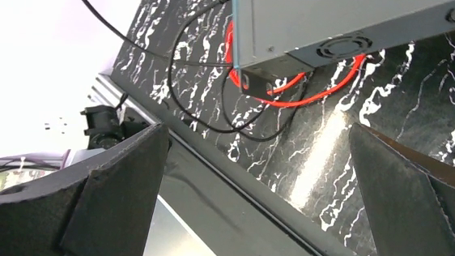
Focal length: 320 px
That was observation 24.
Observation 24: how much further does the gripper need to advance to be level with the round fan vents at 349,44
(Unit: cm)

7.3

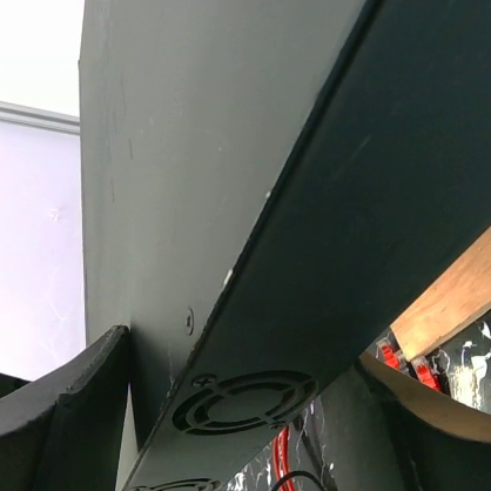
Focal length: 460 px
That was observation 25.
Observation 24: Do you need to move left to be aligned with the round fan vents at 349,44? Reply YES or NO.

NO

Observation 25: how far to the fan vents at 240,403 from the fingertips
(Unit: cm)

4.0

